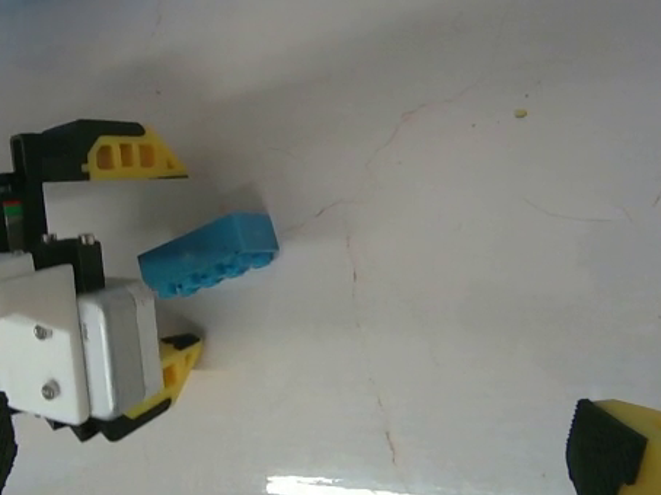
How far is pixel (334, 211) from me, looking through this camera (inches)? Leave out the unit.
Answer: 10.7
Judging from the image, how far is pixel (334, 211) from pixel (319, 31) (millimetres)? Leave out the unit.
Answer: 89
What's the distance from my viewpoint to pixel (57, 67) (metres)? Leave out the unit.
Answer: 0.354
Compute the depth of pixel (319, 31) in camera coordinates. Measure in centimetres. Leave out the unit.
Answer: 27.4
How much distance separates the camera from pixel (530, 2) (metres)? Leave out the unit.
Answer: 0.234
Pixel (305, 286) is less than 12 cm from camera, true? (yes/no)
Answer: no
